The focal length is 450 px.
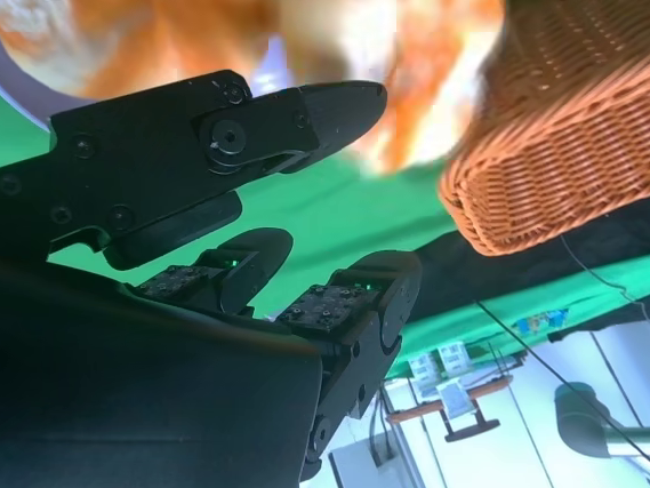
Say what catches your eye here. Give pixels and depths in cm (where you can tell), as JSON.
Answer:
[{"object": "bread", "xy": [392, 40]}, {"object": "basket", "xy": [575, 106], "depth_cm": 17.3}]

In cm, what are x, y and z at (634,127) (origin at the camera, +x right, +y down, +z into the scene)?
(21.4, -8.1, 30.0)

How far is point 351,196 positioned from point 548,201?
0.15 m

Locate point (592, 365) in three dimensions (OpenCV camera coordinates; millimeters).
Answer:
(952, 432, 1570)

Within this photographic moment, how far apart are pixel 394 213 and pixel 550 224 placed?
0.442 feet

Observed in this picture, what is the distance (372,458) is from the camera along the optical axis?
115.9 centimetres

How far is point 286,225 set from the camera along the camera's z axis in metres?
0.37

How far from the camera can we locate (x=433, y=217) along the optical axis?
0.45 meters

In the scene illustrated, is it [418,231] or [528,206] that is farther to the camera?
[418,231]

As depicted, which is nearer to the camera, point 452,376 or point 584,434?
point 452,376

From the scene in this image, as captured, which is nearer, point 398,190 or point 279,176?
point 279,176

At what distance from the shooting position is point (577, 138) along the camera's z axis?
0.31m

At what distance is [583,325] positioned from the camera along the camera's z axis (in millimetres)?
1066

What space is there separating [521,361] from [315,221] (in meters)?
1.41

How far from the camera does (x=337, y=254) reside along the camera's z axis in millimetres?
458

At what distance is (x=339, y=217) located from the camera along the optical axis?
1.274ft

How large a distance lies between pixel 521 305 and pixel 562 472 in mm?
1215

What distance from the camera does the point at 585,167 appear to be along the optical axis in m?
0.31
